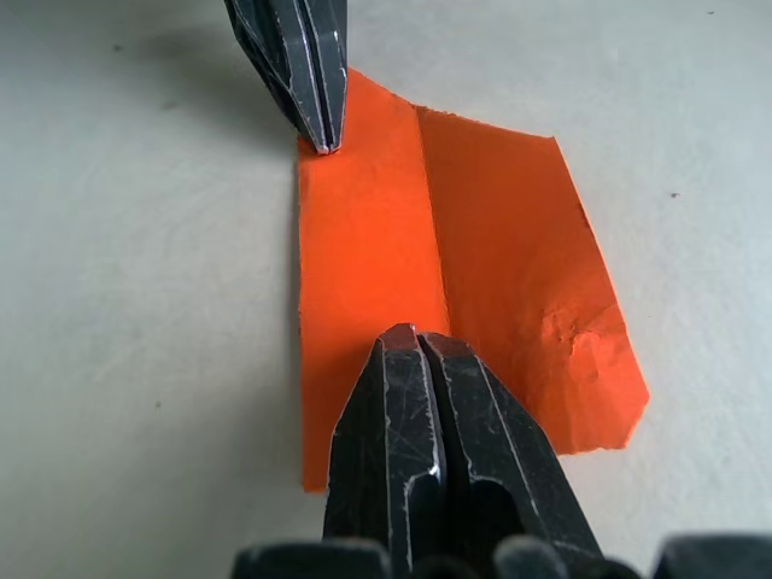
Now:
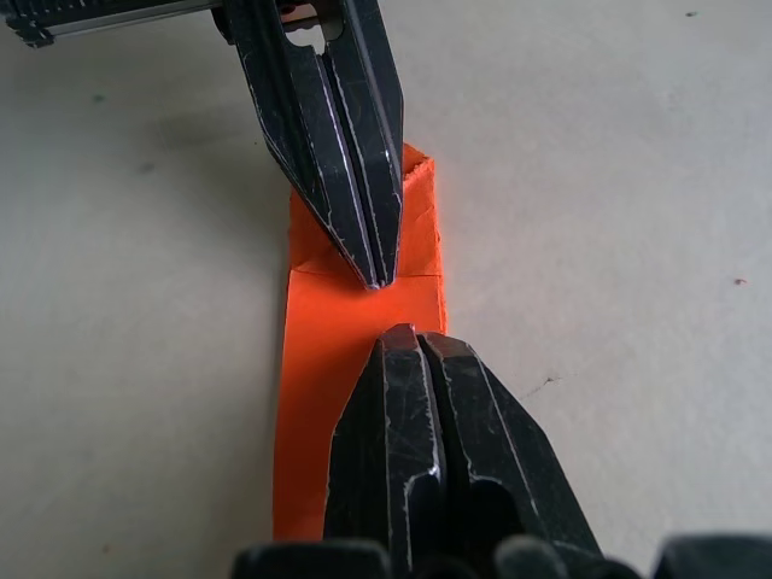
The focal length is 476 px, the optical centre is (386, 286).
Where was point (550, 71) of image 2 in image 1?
[520, 34]
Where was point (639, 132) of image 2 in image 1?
[595, 82]
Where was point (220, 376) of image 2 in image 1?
[247, 271]
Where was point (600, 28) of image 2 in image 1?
[560, 0]
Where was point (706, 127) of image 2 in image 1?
[649, 79]
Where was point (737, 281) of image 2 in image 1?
[674, 195]
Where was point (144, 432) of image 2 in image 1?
[183, 315]
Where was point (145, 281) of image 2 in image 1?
[175, 198]
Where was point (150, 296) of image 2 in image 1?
[180, 209]
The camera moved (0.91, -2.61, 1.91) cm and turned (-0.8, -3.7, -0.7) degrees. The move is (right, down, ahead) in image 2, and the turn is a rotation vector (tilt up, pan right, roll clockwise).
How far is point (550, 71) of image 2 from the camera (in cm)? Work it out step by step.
Match in image 1: (520, 34)
Lens distortion: small
With the camera's turn undone = (520, 34) rotated by (0.8, 3.7, 0.7) degrees = (558, 22)
Disparity in y = 22 − 71 = -49 px
Pixels from centre = 22 − 286 = -264 px
Depth = (focal length × move down − pixels from centre × move ahead) ÷ disparity = (476 × (-2.61) − (-264) × 1.91) ÷ (-49) = (-1242.36 − (-504.24)) ÷ (-49) = -738.12 ÷ (-49) = 15.1 cm
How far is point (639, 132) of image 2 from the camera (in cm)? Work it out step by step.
Match in image 1: (595, 82)
Lens distortion: small
With the camera's turn undone = (595, 82) rotated by (0.8, 3.7, 0.7) degrees = (637, 70)
Disparity in y = 70 − 132 = -62 px
Pixels from centre = 70 − 286 = -216 px
Depth = (focal length × move down − pixels from centre × move ahead) ÷ disparity = (476 × (-2.61) − (-216) × 1.91) ÷ (-62) = (-1242.36 − (-412.56)) ÷ (-62) = -829.8 ÷ (-62) = 13.4 cm
